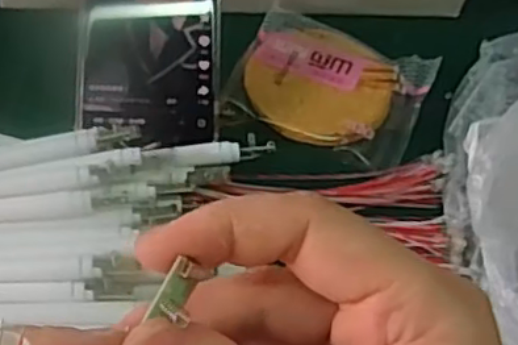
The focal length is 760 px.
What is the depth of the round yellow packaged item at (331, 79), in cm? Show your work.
Edge pixels: (235, 67), (416, 122)
True span ≈ 11.0 cm
Apparent span = √((416 - 235)² + (122 - 67)²) = 189 px
Distance from the camera = focal length × true span / apparent span = 760 × 11.0 / 189 = 44.2 cm
